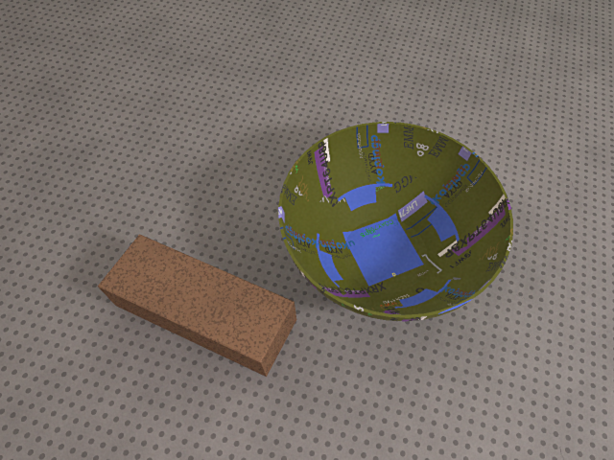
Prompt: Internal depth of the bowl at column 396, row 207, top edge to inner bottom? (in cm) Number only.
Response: 6.6

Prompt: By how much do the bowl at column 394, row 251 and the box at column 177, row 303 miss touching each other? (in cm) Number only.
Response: 1.9

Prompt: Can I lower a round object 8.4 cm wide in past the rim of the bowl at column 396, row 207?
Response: yes

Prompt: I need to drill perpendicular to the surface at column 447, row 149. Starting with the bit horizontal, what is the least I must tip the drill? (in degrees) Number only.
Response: 14

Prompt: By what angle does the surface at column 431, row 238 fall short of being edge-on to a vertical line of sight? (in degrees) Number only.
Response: 47

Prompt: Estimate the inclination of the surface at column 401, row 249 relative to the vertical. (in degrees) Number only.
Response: 90

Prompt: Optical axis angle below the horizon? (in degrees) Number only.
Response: 58

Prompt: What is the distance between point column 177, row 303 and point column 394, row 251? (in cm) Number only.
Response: 16.8

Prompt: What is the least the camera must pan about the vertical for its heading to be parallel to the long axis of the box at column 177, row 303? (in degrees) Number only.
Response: 61

